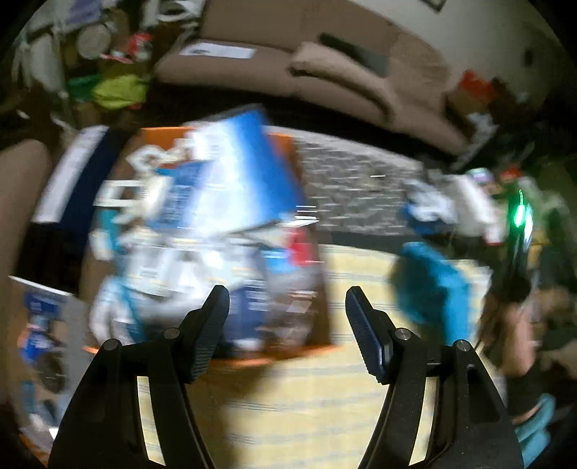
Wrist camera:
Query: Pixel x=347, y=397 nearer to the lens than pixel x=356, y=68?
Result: yep
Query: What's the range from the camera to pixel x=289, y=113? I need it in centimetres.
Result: about 90.7 centimetres
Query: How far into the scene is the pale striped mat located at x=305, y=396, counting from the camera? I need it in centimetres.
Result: about 21.9 centimetres
